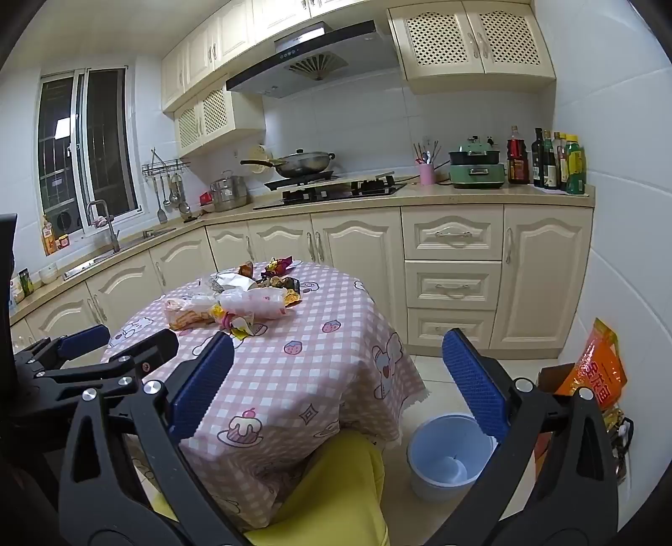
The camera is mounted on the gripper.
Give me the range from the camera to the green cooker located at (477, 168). 0.874 m
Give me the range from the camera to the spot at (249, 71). 1.067 m
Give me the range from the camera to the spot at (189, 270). 1.388 m
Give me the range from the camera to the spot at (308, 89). 1.460 m
